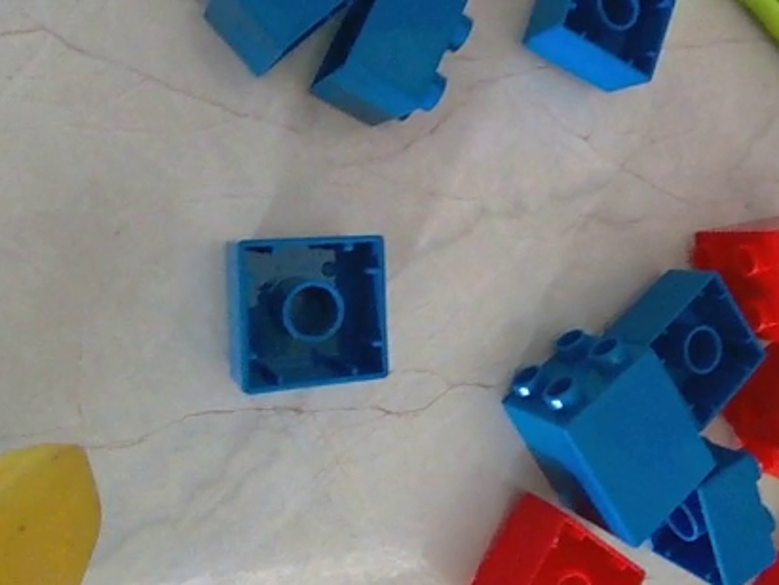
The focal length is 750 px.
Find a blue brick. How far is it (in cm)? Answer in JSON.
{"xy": [306, 297], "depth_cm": 16.2}
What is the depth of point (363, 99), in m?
0.171
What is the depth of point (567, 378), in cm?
18.5
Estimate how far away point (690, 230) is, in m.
0.233
